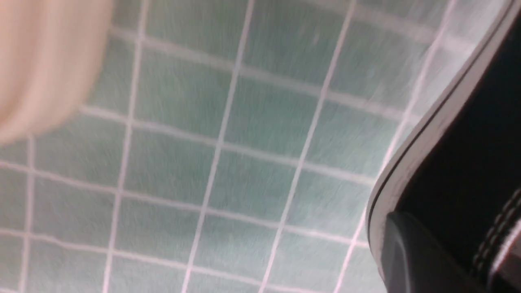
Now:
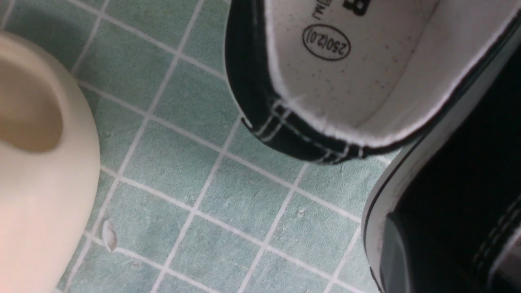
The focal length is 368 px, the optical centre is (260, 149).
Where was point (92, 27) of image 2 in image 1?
out of view
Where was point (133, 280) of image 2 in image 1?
out of view
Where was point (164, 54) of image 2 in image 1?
out of view
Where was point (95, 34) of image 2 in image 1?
out of view
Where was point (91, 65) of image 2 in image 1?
out of view
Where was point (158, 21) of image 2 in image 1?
out of view
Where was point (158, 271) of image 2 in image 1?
out of view
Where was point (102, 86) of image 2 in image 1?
out of view
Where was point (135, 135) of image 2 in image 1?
out of view
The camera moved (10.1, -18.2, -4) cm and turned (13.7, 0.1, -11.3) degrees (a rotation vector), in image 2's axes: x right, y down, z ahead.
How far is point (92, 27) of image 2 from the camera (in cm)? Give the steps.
Match in image 1: out of view, so can't triangulate
Estimated depth ≈ 21.2 cm
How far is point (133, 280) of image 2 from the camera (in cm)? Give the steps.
Match in image 1: out of view, so can't triangulate
Estimated depth ≈ 22.8 cm
